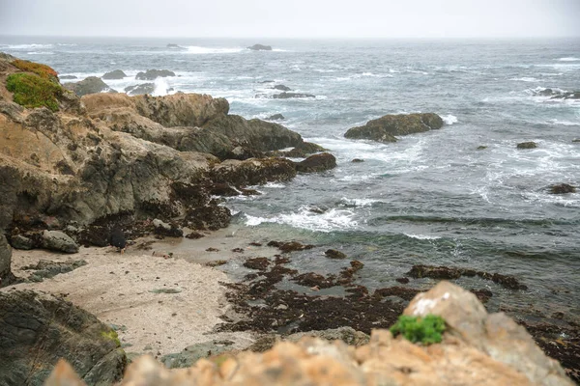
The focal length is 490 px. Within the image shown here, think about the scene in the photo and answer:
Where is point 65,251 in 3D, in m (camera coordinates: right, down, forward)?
(-11.11, 2.89, 24.34)

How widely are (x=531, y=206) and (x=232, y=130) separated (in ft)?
84.1

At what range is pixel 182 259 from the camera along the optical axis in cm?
2553

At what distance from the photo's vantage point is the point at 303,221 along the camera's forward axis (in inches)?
1241

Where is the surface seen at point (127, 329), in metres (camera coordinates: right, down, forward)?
(-5.95, 4.99, 17.98)

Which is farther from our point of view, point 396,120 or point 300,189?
point 396,120

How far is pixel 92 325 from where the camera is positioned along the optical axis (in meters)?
14.6

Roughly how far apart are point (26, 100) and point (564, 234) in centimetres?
3334

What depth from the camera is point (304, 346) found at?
7250mm

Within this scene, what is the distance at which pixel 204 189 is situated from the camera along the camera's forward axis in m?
34.4

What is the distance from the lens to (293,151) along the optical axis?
1817 inches

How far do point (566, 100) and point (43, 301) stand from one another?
255ft

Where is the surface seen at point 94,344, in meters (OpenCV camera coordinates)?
(-5.60, 4.33, 14.09)

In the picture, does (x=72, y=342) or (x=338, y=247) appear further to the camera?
(x=338, y=247)

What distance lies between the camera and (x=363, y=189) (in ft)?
124

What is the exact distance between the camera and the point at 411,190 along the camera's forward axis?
37.2 metres

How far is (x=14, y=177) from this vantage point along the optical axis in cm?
2498

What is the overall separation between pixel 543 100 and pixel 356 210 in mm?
54207

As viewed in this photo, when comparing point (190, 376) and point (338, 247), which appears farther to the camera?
point (338, 247)

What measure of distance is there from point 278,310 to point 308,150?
28100 mm

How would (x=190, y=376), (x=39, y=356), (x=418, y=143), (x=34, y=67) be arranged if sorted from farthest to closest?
(x=418, y=143) > (x=34, y=67) > (x=39, y=356) > (x=190, y=376)

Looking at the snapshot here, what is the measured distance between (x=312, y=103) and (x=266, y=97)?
8.35m

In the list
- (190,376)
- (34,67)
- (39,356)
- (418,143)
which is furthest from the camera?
(418,143)
